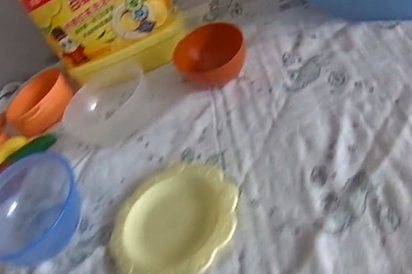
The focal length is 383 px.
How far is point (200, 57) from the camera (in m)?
0.341
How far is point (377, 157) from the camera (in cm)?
23.6
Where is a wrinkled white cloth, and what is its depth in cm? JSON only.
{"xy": [406, 169], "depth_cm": 22.3}
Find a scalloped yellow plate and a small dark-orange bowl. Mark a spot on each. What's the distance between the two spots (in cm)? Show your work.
Scalloped yellow plate: at (174, 225), depth ≈ 26.2 cm
Small dark-orange bowl: at (209, 52), depth ≈ 34.1 cm
Difference across the image ≈ 15.4 cm
Depth difference = 34.1 − 26.2 = 7.9 cm
Distance = √(difference across the image² + depth difference²) = √(15.4² + 7.9²) = 17.3 cm
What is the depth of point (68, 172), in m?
0.280
